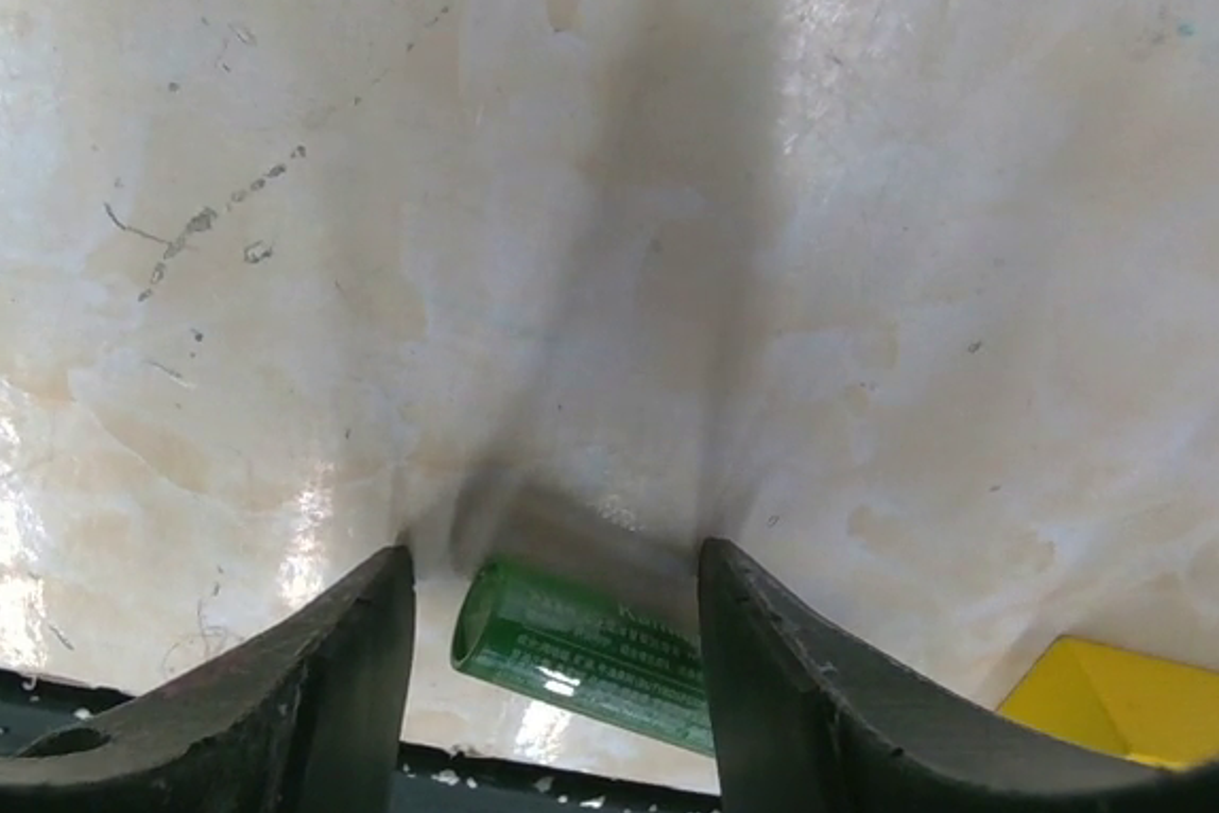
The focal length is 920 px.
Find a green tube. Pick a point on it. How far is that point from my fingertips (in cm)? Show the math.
Where the fingertips would meet: at (553, 555), depth ≈ 14.9 cm
Green tube: at (548, 639), depth ≈ 14.4 cm
Forward = object depth - fingertip depth = 14.4 - 14.9 = -0.5 cm
Right of the fingertips ≈ -0.1 cm
Down from the fingertips ≈ 1.3 cm
Total distance = √(forward² + right² + down²) = √((-0.5)² + (-0.1)² + 1.3²) = 1.4 cm
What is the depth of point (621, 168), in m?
0.115
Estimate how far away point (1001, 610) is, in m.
0.158
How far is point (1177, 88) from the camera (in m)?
0.110
